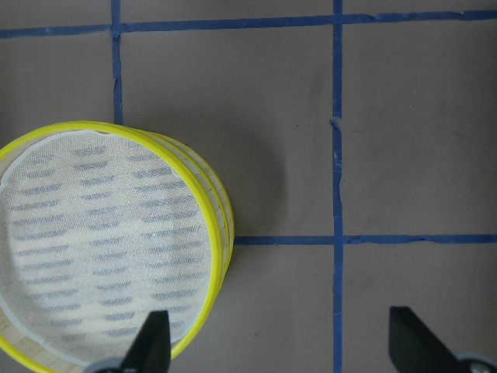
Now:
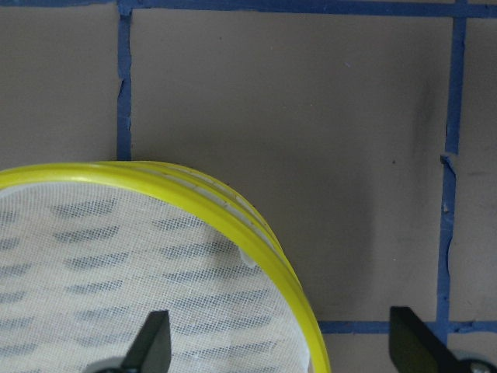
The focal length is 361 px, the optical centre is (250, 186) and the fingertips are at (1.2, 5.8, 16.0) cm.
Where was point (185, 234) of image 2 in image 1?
[145, 163]
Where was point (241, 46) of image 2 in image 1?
[192, 53]
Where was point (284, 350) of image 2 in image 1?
[205, 231]
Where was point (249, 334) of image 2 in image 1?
[184, 221]
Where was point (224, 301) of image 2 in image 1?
[168, 202]
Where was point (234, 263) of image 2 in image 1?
[173, 179]
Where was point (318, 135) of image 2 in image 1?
[245, 110]
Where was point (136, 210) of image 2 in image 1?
[117, 150]
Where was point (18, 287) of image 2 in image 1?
[55, 197]
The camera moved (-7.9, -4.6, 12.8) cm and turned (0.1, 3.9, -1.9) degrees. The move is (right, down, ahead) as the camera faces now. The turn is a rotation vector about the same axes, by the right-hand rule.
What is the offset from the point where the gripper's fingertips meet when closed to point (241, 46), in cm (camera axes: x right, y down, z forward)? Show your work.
Same point in image 1: (192, 53)
Lens distortion: small
Corrected for the turn = (192, 53) rotated by (-0.1, -3.9, 1.9) degrees = (171, 50)
Disparity in x = 171 − 241 = -70 px
Pixels from centre = 171 − 250 = -79 px
Depth = (focal length × move right − pixels from centre × move ahead) / disparity = (361 × (-7.9) − (-79) × 12.8) / (-70) = (-2851.9 − (-1011.2)) / (-70) = -1840.7 / (-70) = 26.3 cm
Right of the camera = (x − centre x) × depth / focal length = (241 − 250) × 26.3 / 361 = -0.7 cm
Down from the camera = (y − centre y) × depth / focal length = (46 − 186) × 26.3 / 361 = -10.2 cm
From the fingertips = (right, down, depth) − fingertips = (-0.7, -10.2, 26.3) − (1.2, 5.8, 16.0) = (-1.9, -16.0, 10.3) cm
Between the fingers? no
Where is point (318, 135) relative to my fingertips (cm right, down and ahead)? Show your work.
Same point in image 1: (245, 110)
Lens distortion: small
Corrected for the turn = (245, 110) rotated by (-0.1, -3.9, 1.9) degrees = (223, 110)
Disparity in x = 223 − 318 = -95 px
Pixels from centre = 223 − 250 = -27 px
Depth = (focal length × move right − pixels from centre × move ahead) / disparity = (361 × (-7.9) − (-27) × 12.8) / (-95) = (-2851.9 − (-345.6)) / (-95) = -2506.3 / (-95) = 26.4 cm
Right of the camera = (x − centre x) × depth / focal length = (318 − 250) × 26.4 / 361 = 5.0 cm
Down from the camera = (y − centre y) × depth / focal length = (135 − 186) × 26.4 / 361 = -3.7 cm
From the fingertips = (right, down, depth) − fingertips = (5.0, -3.7, 26.4) − (1.2, 5.8, 16.0) = (3.8, -9.5, 10.4) cm
Between the fingers? no
